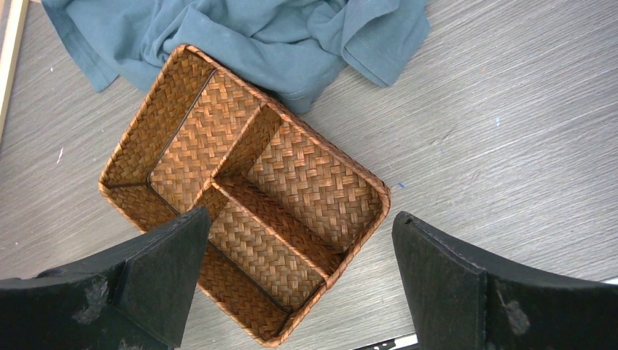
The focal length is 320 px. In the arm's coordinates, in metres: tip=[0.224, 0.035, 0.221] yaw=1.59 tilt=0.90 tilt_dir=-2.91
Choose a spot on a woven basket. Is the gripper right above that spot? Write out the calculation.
Woven basket: at (215, 151)
Where the gripper would land: (350, 194)
Offset right in the picture: about -0.166 m
Offset up in the picture: about 0.051 m
Picture right, in the arm's axes = (cos(yaw), sin(yaw)) = (cos(1.59), sin(1.59)) = (-0.019, 1.000)
Picture up, in the arm's axes = (-sin(yaw), cos(yaw)) = (-1.000, -0.019)
Move = offset right * picture right + offset up * picture up = -0.166 * (-0.019, 1.000) + 0.051 * (-1.000, -0.019) = (-0.048, -0.167) m
New position = tip + move = (0.224, 0.035) + (-0.048, -0.167) = (0.176, -0.132) m
Length of the move = sqrt((-0.048)^2 + (-0.167)^2) = 0.174 m
Lined up (within 0.02 m)? 0.174 >= 0.02, so no
